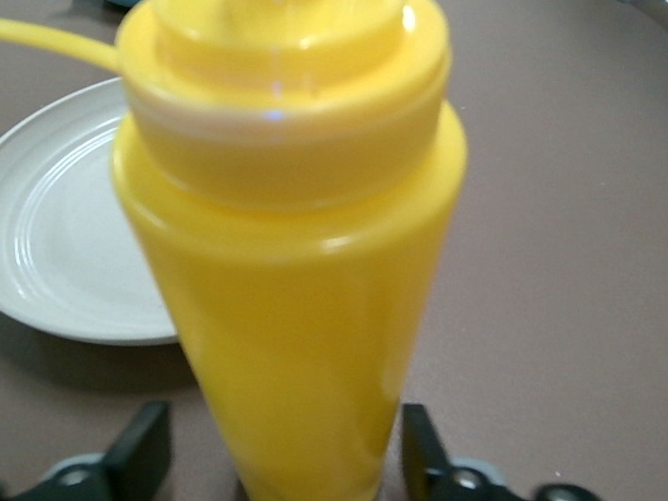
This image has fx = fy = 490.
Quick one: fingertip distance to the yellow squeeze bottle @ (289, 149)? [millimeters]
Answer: 142 mm
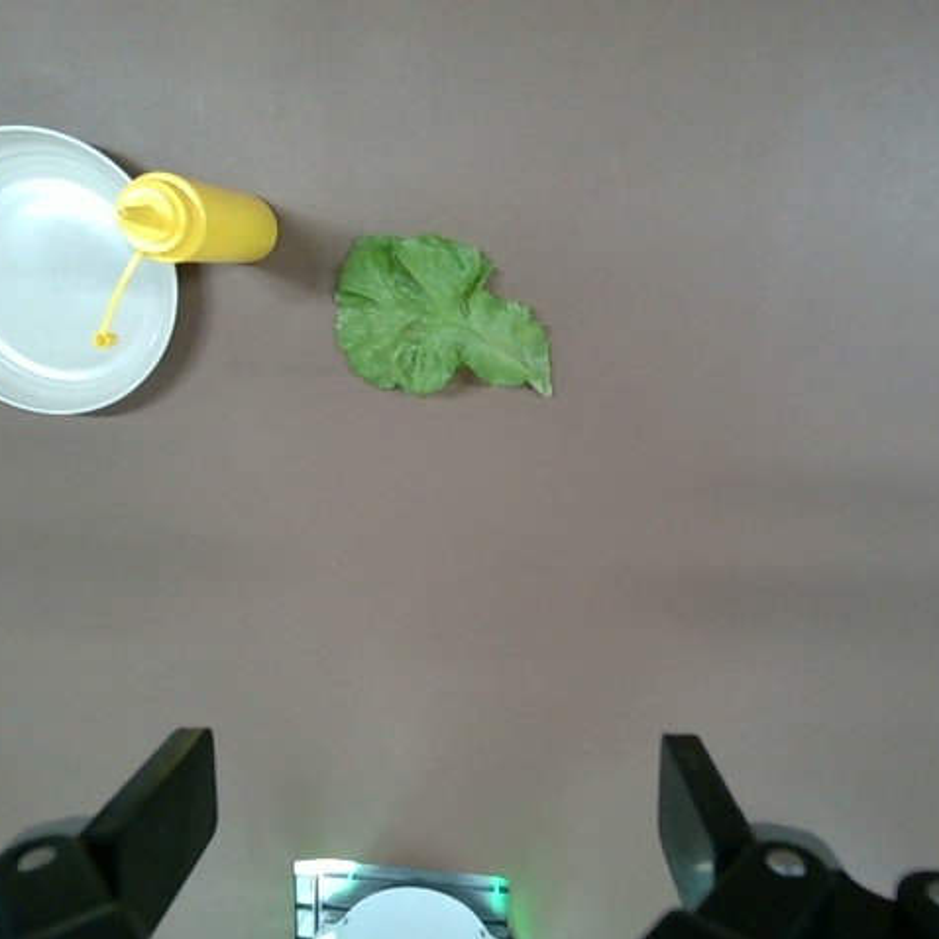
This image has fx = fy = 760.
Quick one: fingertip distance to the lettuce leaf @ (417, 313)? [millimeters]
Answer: 422 mm
